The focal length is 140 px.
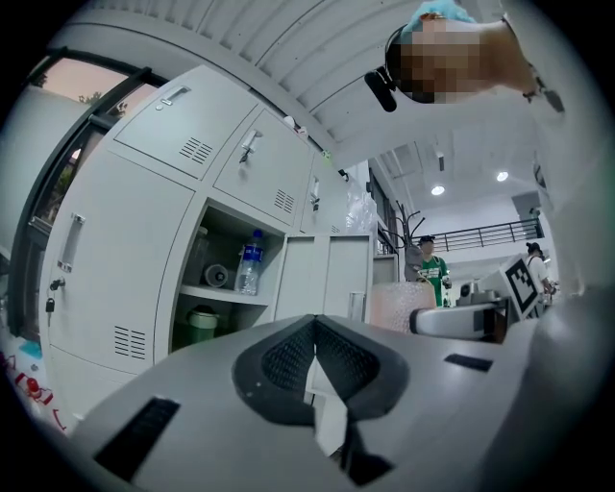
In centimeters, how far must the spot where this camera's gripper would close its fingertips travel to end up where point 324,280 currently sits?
25.2

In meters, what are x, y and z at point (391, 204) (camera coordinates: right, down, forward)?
(3.291, -1.642, 5.200)

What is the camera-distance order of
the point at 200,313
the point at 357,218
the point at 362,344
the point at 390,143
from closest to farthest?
the point at 362,344 → the point at 200,313 → the point at 357,218 → the point at 390,143

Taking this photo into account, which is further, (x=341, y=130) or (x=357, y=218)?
(x=341, y=130)

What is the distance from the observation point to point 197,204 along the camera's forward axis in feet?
0.89

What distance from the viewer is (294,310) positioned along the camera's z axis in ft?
1.20

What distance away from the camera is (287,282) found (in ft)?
1.33

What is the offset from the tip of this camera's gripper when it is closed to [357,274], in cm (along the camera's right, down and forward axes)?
(11.2, 1.7, 23.1)

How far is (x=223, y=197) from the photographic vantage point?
1.044 feet

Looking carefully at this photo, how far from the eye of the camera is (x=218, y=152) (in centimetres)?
30.9

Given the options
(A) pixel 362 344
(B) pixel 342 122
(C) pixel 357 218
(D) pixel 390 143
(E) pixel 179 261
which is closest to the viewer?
(A) pixel 362 344

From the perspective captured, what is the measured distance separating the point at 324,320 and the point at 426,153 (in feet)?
18.03

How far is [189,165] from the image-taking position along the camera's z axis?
25.8cm

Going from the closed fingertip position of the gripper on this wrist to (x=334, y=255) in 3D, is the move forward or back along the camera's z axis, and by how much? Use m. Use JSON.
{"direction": "forward", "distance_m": 0.270}

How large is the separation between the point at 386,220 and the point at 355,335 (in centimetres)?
554.1

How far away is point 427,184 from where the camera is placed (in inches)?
165.25

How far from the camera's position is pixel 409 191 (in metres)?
4.78

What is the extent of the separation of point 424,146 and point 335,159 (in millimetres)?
3920

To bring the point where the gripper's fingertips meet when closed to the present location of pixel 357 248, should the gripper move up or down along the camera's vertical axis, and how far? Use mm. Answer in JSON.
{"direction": "up", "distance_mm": 46}

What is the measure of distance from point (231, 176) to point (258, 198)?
9.7 cm

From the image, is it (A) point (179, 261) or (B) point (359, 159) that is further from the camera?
(B) point (359, 159)

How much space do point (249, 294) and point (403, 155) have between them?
526.3 centimetres

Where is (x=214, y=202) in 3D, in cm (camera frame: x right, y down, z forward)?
(-22.7, -10.4, 30.7)

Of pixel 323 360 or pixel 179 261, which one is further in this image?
pixel 179 261

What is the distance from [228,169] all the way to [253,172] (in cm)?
7.5

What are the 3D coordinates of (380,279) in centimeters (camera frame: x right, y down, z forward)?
(26.0, 12.3, 49.2)

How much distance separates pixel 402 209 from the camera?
115.0 cm
